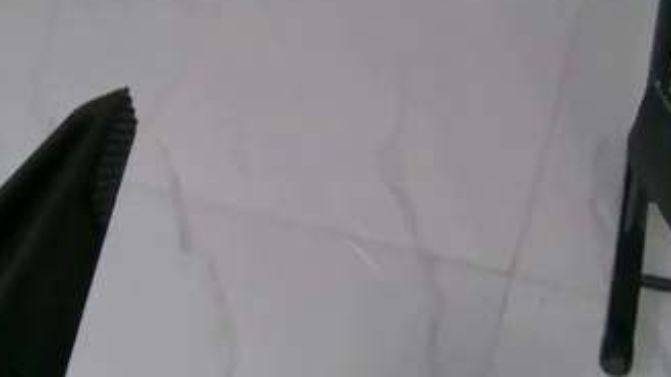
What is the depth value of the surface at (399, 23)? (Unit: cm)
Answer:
121.1
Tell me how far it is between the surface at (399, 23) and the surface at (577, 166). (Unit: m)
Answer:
0.419
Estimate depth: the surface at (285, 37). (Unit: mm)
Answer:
1261
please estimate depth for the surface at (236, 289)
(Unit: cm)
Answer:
103.6
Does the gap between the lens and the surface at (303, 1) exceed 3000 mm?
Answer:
no
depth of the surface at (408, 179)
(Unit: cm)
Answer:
106.7
